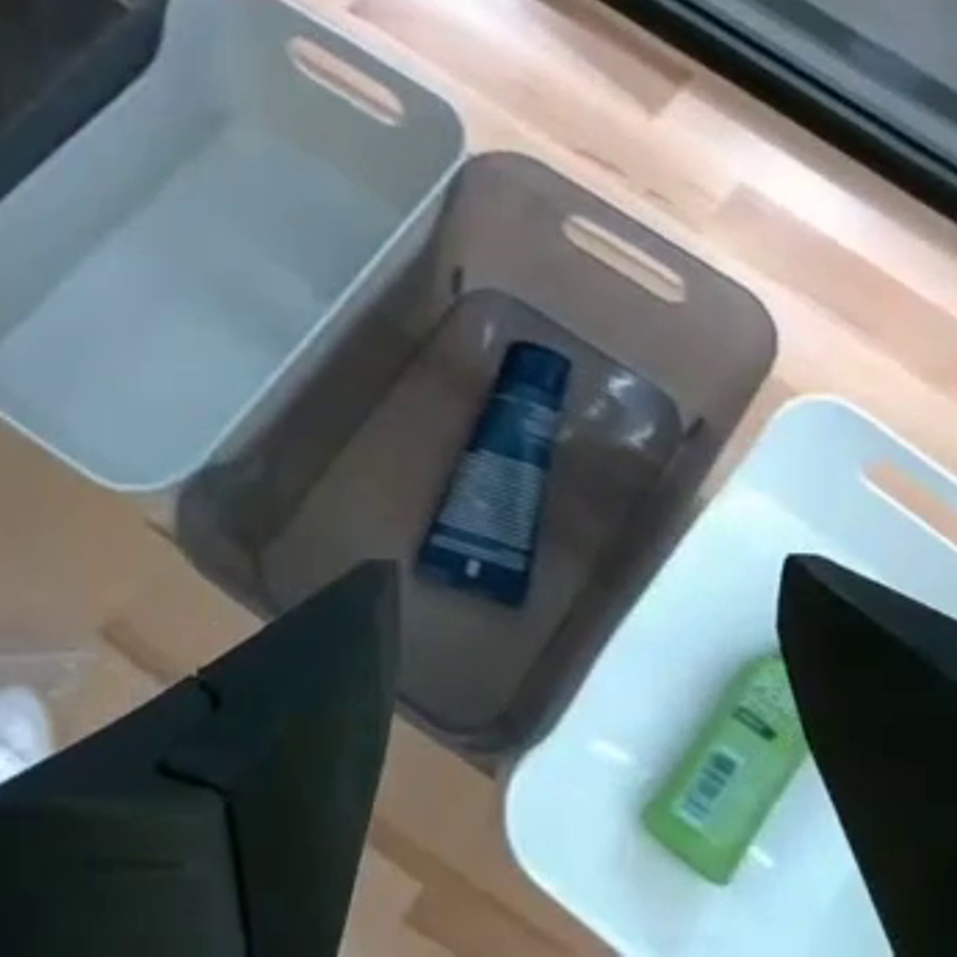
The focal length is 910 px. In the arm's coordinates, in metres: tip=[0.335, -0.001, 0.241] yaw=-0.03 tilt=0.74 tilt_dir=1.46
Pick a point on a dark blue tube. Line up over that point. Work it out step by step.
Dark blue tube: pixel (496, 474)
Going straight down, the gripper lands at: (504, 746)
Error right in the picture ≈ -0.005 m
Error up in the picture ≈ 0.103 m
Picture right, in the arm's axes = (cos(yaw), sin(yaw)) = (cos(-0.03), sin(-0.03)) = (1.000, -0.030)
Picture up, in the arm's axes = (-sin(yaw), cos(yaw)) = (0.030, 1.000)
Move = error right × picture right + error up × picture up = -0.005 × (1.000, -0.030) + 0.103 × (0.030, 1.000) = (-0.002, 0.103) m
Goal = tip + move = (0.335, -0.001) + (-0.002, 0.103) = (0.333, 0.102) m
Length of the move = √((-0.002)² + 0.103²) = 0.103 m
Lined up before the move (within 0.02 m)? 0.103 ≥ 0.02, so no
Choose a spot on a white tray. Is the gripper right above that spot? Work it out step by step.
White tray: pixel (944, 529)
Going straight down, the gripper lands at: (504, 746)
Error right in the picture ≈ 0.164 m
Error up in the picture ≈ 0.077 m
Picture right, in the arm's axes = (cos(yaw), sin(yaw)) = (cos(-0.03), sin(-0.03)) = (1.000, -0.030)
Picture up, in the arm's axes = (-sin(yaw), cos(yaw)) = (0.030, 1.000)
Move = error right × picture right + error up × picture up = 0.164 × (1.000, -0.030) + 0.077 × (0.030, 1.000) = (0.166, 0.072) m
Goal = tip + move = (0.335, -0.001) + (0.166, 0.072) = (0.501, 0.071) m
Length of the move = √(0.166² + 0.072²) = 0.181 m
Lined up (within 0.02 m)? 0.181 ≥ 0.02, so no
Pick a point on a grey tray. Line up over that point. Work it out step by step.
Grey tray: pixel (681, 308)
Going straight down, the gripper lands at: (504, 746)
Error right in the picture ≈ 0.067 m
Error up in the picture ≈ 0.165 m
Picture right, in the arm's axes = (cos(yaw), sin(yaw)) = (cos(-0.03), sin(-0.03)) = (1.000, -0.030)
Picture up, in the arm's axes = (-sin(yaw), cos(yaw)) = (0.030, 1.000)
Move = error right × picture right + error up × picture up = 0.067 × (1.000, -0.030) + 0.165 × (0.030, 1.000) = (0.072, 0.163) m
Goal = tip + move = (0.335, -0.001) + (0.072, 0.163) = (0.407, 0.162) m
Length of the move = √(0.072² + 0.163²) = 0.178 m
Lined up before the move (within 0.02 m)? 0.178 ≥ 0.02, so no
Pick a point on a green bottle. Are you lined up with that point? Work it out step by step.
Green bottle: pixel (731, 764)
Going straight down, the gripper lands at: (504, 746)
Error right in the picture ≈ 0.080 m
Error up in the picture ≈ -0.008 m
Picture right, in the arm's axes = (cos(yaw), sin(yaw)) = (cos(-0.03), sin(-0.03)) = (1.000, -0.030)
Picture up, in the arm's axes = (-sin(yaw), cos(yaw)) = (0.030, 1.000)
Move = error right × picture right + error up × picture up = 0.080 × (1.000, -0.030) + (-0.008) × (0.030, 1.000) = (0.080, -0.010) m
Goal = tip + move = (0.335, -0.001) + (0.080, -0.010) = (0.415, -0.011) m
Length of the move = √(0.080² + (-0.010)²) = 0.081 m
Lined up (within 0.02 m)? 0.081 ≥ 0.02, so no
